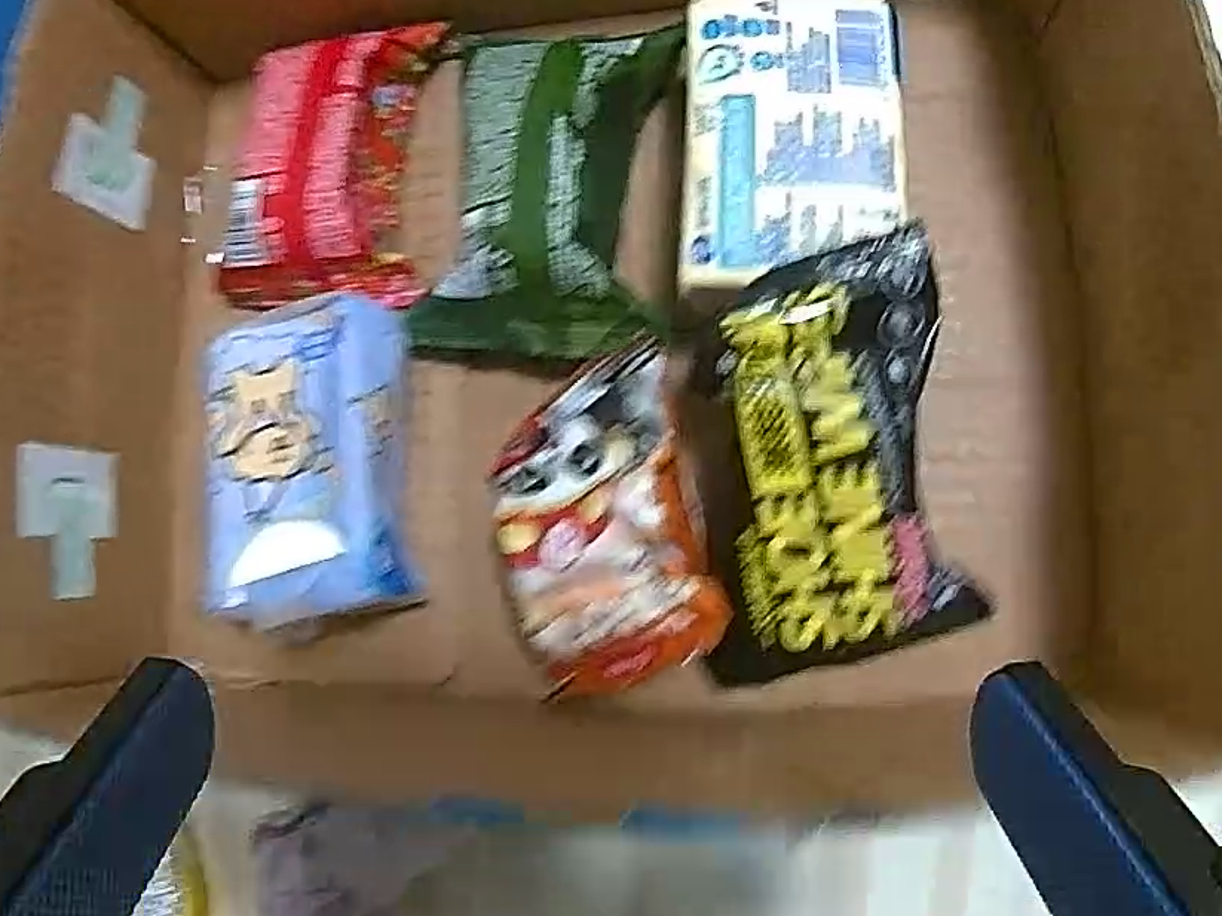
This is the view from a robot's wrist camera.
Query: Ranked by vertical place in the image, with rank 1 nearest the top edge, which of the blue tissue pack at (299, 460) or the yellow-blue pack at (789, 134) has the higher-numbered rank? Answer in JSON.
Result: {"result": "the blue tissue pack"}
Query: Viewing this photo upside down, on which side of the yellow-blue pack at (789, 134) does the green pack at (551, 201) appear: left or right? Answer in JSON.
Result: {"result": "right"}
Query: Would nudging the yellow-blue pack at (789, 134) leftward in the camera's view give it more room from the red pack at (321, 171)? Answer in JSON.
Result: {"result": "no"}
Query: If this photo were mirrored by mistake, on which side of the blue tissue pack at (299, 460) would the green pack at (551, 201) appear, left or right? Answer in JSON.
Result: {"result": "left"}
